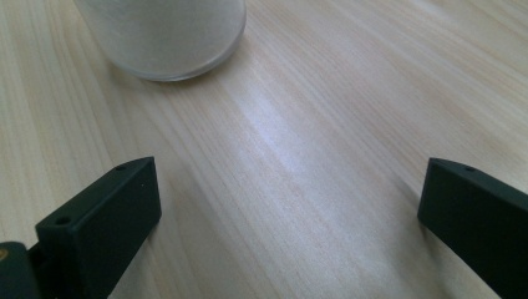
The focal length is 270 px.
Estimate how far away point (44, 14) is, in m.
0.21
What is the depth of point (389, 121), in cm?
16.6
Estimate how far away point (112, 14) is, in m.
0.13
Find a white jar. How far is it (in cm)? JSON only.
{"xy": [165, 37], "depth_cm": 14.3}
